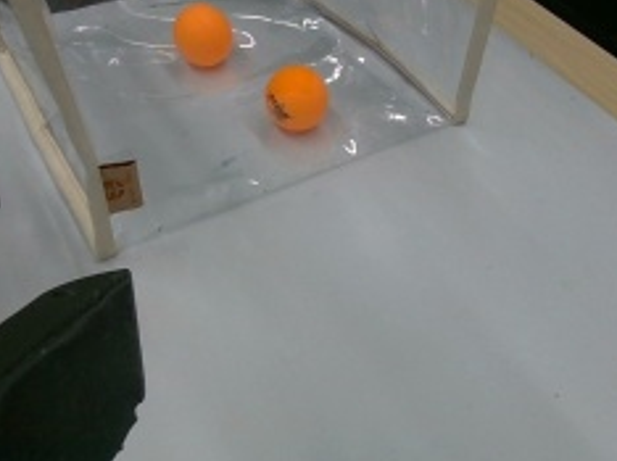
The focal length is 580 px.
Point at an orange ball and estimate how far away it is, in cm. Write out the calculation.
Position in the image: (204, 30)
Endpoints: (203, 3), (203, 67)
Size in pixels = 67 − 3 = 64 px
Actual size ≈ 4.2 cm
Depth = focal length × actual size / size in pixels = 580 × 4.2 / 64 = 38.1 cm
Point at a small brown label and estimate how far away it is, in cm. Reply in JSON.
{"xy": [119, 172], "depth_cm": 26.8}
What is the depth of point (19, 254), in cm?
29.7
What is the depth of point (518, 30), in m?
0.517
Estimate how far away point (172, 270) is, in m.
0.300
